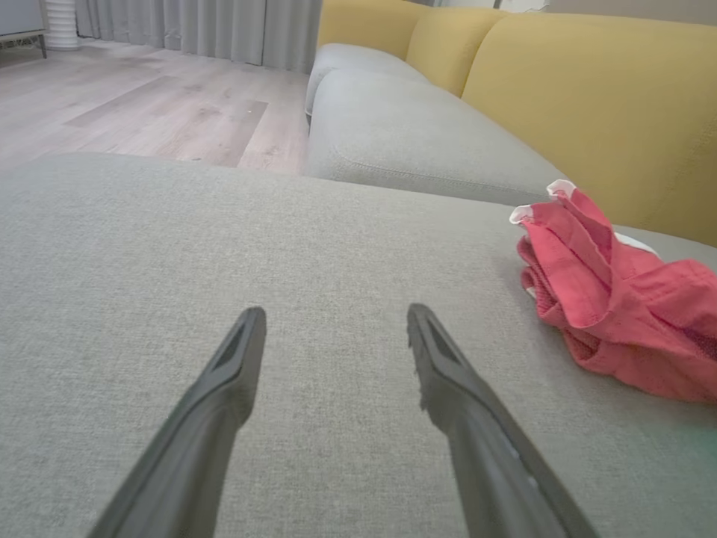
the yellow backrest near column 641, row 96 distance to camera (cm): 75.0
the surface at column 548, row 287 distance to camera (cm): 27.4
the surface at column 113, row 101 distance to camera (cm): 174.6
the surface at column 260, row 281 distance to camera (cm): 26.4
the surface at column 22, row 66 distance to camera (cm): 201.7
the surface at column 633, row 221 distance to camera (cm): 74.3
